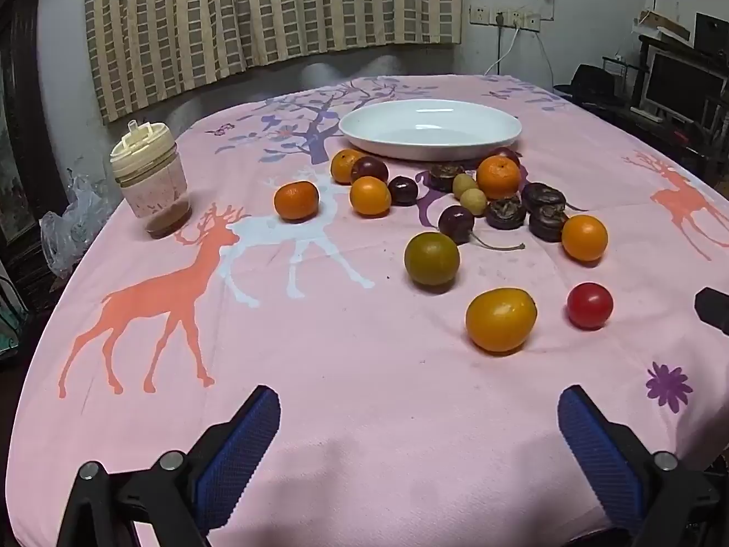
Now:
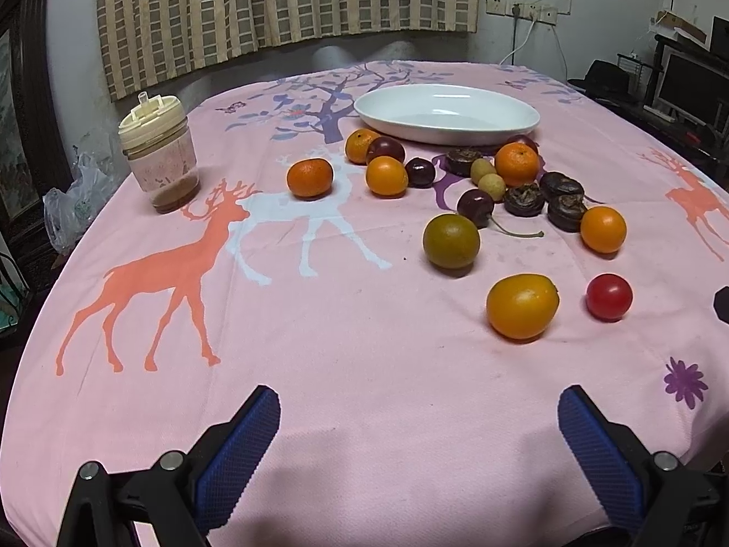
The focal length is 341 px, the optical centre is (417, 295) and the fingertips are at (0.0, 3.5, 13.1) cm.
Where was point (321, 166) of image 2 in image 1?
[306, 188]
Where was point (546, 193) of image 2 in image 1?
[528, 204]
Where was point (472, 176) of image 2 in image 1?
[454, 192]
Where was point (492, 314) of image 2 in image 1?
[472, 328]
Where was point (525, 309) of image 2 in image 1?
[503, 322]
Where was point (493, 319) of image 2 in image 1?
[473, 333]
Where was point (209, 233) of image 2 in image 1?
[201, 258]
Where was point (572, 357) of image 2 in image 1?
[554, 367]
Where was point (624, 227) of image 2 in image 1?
[605, 234]
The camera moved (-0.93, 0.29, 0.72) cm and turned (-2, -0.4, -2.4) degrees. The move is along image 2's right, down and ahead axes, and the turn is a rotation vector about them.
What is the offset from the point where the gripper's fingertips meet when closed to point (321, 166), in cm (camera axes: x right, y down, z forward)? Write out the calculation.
Same point in image 1: (306, 188)
Lens distortion: small
With the camera's turn undone = (306, 188) rotated by (2, 0.4, 2.4) degrees = (312, 170)
Shift in x = 312 - 321 = -9 px, too small to triangulate
Estimated depth ≈ 28.5 cm
Right of the camera ≈ -8.7 cm
Down from the camera ≈ -11.7 cm
From the fingertips = (right, down, depth) - fingertips = (-8.7, -11.7, 28.5) - (0.0, 3.5, 13.1) = (-8.7, -15.2, 15.4) cm
Would the fingertips close on that exact spot? no
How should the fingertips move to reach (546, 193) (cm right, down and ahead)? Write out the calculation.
Same point in image 1: (528, 204)
Lens distortion: too large to triangulate
Estimated depth ≈ 29.4 cm
Right of the camera ≈ 12.1 cm
Down from the camera ≈ -9.5 cm
From the fingertips = (right, down, depth) - fingertips = (12.1, -9.5, 29.4) - (0.0, 3.5, 13.1) = (12.1, -13.0, 16.3) cm
Would the fingertips close on that exact spot? no
